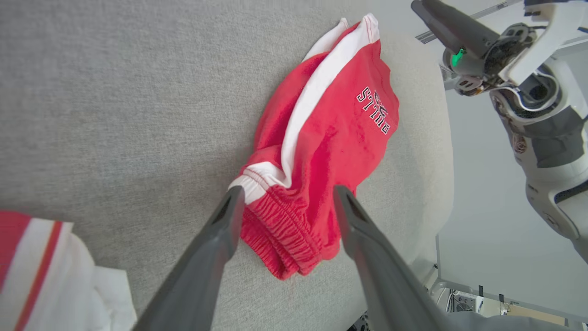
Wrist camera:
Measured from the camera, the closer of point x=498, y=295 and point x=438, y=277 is point x=498, y=295.
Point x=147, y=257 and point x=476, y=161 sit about 59 in from each other.
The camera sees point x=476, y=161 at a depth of 47 in.
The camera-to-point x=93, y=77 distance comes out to 5 in.
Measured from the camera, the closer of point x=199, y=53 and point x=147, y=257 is point x=147, y=257.
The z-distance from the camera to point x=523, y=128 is 10 in.
